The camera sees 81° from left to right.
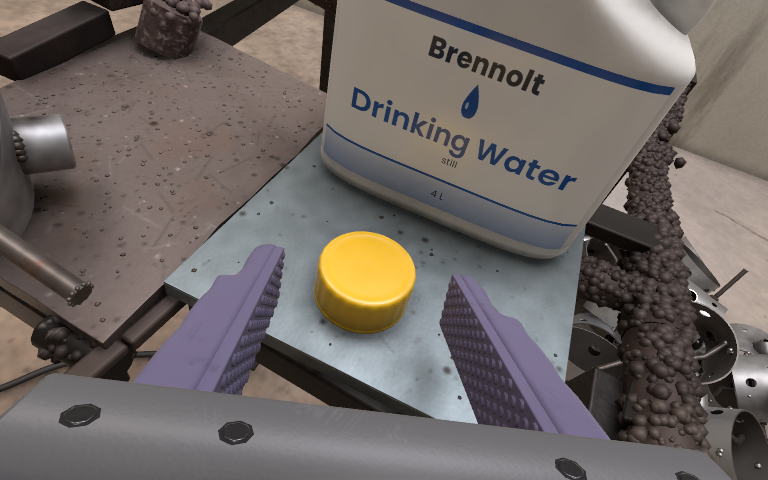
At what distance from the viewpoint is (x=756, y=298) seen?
1.139 metres

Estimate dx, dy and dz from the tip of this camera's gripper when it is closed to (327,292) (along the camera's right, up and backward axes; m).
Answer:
(-0.017, -0.004, -0.016)

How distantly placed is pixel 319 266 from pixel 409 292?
0.043 meters

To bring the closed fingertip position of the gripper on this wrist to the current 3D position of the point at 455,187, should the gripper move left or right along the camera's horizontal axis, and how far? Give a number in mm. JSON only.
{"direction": "right", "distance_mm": 47}

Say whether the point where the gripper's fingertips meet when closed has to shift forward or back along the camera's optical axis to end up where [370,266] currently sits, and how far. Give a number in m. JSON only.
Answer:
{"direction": "forward", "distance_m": 0.026}

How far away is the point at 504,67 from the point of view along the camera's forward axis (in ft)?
0.643

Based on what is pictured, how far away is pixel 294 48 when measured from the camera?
5.177 ft

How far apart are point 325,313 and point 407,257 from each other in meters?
0.048

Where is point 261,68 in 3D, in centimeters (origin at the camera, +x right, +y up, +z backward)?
(-10.0, 14.1, -36.8)

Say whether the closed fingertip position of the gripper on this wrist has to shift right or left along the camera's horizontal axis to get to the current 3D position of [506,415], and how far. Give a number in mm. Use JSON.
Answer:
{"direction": "right", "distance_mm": 39}

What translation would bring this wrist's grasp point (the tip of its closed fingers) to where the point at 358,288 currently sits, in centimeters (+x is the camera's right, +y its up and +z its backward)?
(-0.4, -0.2, -1.6)

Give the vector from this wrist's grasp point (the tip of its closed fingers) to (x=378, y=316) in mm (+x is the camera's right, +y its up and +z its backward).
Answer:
(5, -15, -18)

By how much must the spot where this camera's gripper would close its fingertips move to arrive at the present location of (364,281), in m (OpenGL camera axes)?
(-0.001, 0.001, -0.019)

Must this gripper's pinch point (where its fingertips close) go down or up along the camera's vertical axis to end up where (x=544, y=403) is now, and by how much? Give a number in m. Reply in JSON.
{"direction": "down", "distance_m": 0.018}

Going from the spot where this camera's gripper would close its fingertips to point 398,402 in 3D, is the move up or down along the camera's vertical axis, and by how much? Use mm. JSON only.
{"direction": "down", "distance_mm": 50}

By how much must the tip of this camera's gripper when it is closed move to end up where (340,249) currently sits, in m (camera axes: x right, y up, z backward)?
(-0.013, 0.015, -0.030)

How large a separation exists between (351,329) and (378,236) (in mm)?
48

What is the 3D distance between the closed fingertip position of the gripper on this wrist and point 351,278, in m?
0.021

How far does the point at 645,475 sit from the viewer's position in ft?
0.232

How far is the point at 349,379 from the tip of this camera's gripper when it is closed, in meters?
0.044
